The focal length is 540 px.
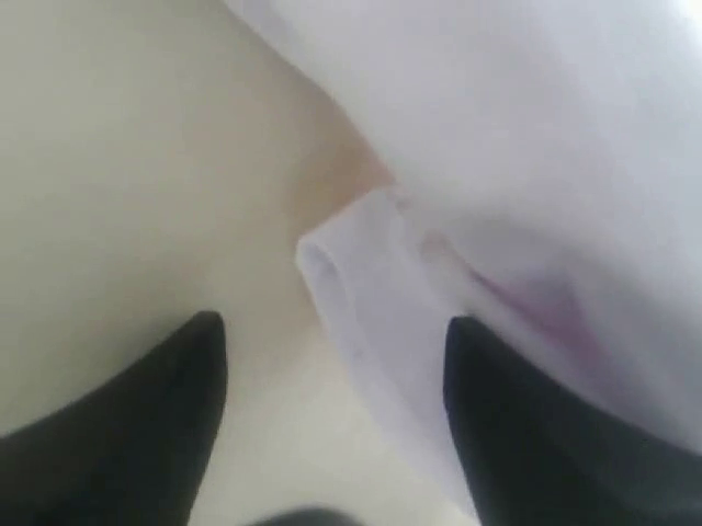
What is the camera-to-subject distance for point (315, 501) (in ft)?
0.547

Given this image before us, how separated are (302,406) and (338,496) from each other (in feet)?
0.133

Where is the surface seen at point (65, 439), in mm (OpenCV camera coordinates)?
(-34, 24, 66)

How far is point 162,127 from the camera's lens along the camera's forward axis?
113 mm

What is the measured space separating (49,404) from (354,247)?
3.11 inches

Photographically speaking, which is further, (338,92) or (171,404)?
(338,92)

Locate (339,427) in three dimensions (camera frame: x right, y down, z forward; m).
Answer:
(-0.003, 0.059, 0.168)

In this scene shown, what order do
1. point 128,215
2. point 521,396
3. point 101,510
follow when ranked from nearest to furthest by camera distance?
1. point 101,510
2. point 521,396
3. point 128,215

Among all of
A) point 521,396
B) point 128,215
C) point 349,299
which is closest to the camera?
point 521,396

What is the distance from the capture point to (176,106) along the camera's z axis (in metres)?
0.114

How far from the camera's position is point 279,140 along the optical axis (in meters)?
0.132

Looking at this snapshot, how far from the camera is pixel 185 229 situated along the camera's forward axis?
4.74 inches

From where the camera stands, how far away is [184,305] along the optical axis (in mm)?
124

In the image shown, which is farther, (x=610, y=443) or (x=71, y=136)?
(x=71, y=136)

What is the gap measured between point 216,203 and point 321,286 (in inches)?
1.53

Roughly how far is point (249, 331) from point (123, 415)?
0.213 feet

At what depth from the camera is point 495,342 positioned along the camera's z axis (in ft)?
0.317

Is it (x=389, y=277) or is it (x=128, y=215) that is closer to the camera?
(x=128, y=215)

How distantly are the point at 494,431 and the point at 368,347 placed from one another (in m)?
0.063

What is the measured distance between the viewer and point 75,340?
11.0cm

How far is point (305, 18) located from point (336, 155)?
1.39 inches

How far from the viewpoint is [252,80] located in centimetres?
12.5

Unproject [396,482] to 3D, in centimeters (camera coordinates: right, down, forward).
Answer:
(1.7, 8.7, 19.4)
